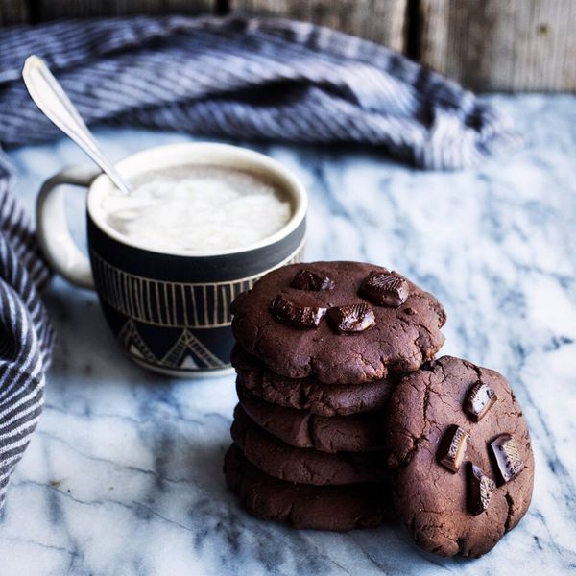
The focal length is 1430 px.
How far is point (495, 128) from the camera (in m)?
0.812
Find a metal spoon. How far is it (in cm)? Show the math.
Pixel: (66, 115)
Opposite edges: (24, 62), (128, 193)
Size in the image = sqrt((128 - 24)^2 + (193 - 62)^2) = 167 px
Real size: about 7.1 cm
Depth = focal length * real size / size in the image = 1430 * 7.1 / 167 = 60.8 cm
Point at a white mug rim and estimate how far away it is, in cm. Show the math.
Pixel: (200, 157)
Opposite edges: (90, 186), (305, 190)
Size in the image = sqrt((305 - 90)^2 + (190 - 186)^2) = 215 px
Real size: about 9.8 cm
Depth = focal length * real size / size in the image = 1430 * 9.8 / 215 = 65.2 cm
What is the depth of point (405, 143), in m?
0.794
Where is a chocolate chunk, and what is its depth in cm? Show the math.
Pixel: (297, 313)
Opposite edges: (271, 305), (320, 320)
Size in the image = sqrt((320 - 271)^2 + (320 - 305)^2) = 51 px
Real size: about 1.9 cm
Depth = focal length * real size / size in the image = 1430 * 1.9 / 51 = 53.3 cm
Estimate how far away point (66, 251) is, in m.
0.670
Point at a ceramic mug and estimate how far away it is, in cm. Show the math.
Pixel: (161, 279)
Opposite edges: (42, 249), (298, 260)
Size in the image = sqrt((298 - 42)^2 + (260 - 249)^2) = 256 px
Real size: about 10.9 cm
Depth = focal length * real size / size in the image = 1430 * 10.9 / 256 = 60.9 cm
